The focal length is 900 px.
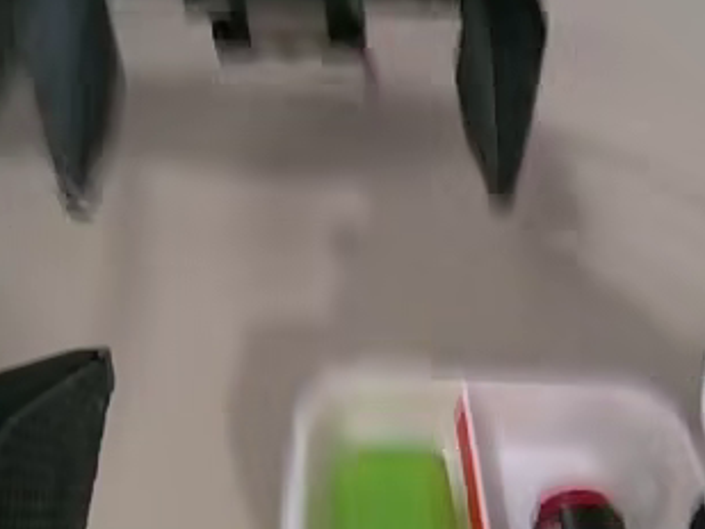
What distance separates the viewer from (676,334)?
0.838ft

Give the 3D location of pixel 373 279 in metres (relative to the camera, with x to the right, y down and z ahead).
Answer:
(0.006, 0.004, 0.265)

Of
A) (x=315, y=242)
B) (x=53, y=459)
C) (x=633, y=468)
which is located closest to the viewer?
(x=53, y=459)

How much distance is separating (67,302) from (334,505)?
10.4 centimetres

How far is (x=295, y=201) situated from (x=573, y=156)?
10.3 cm

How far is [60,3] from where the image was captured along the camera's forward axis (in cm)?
18.9

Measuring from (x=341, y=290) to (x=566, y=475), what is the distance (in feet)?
0.278

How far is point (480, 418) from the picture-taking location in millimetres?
216

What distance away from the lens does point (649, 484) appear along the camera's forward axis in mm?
207

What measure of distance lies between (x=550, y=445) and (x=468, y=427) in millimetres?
21

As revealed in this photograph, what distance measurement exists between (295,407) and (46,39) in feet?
0.346

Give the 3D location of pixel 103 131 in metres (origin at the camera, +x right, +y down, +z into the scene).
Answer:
(-0.054, -0.029, 0.196)

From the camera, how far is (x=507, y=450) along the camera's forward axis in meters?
0.216

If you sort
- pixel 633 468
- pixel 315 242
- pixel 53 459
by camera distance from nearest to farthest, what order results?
1. pixel 53 459
2. pixel 633 468
3. pixel 315 242

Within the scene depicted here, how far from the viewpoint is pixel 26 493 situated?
2.92 inches

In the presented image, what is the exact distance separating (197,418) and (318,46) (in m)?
0.097

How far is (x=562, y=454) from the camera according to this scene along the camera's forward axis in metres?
0.215

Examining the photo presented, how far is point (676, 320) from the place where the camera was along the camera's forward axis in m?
0.260

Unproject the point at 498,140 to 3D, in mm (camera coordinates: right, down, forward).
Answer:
(30, -25, 186)

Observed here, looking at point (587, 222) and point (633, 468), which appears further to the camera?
point (587, 222)

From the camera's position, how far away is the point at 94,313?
249mm
